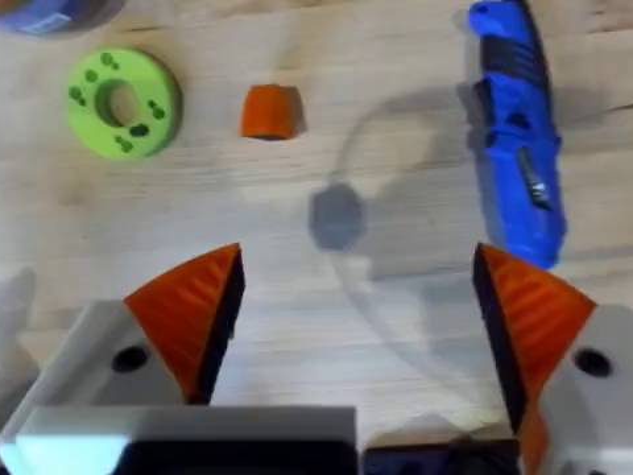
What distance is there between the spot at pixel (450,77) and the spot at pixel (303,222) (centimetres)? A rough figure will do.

17cm.

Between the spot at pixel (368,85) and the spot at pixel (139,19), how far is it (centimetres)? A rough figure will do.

20cm.

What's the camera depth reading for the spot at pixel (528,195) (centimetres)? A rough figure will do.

34cm.

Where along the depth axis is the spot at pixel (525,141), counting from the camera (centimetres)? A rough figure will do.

34cm.

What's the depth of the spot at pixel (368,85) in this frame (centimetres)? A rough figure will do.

39cm.

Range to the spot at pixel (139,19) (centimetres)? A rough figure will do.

40cm.

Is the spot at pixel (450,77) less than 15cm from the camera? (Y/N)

N.

